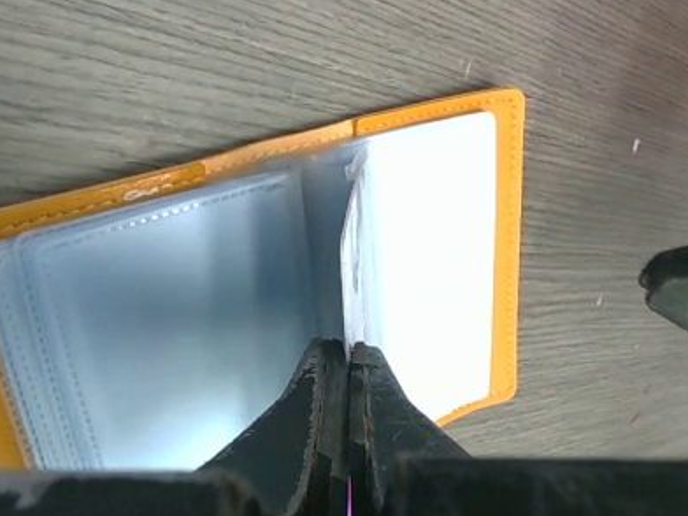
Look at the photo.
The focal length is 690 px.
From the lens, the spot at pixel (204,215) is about 14.5 centimeters away.
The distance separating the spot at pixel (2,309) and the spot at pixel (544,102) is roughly 16.5 centimeters.
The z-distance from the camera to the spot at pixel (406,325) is 19.2 centimeters.
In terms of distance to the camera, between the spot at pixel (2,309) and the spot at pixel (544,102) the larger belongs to the spot at pixel (544,102).
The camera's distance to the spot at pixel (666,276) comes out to 20.3 centimeters.
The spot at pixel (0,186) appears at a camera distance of 12.4 centimeters.
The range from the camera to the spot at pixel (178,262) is 14.3 centimeters.
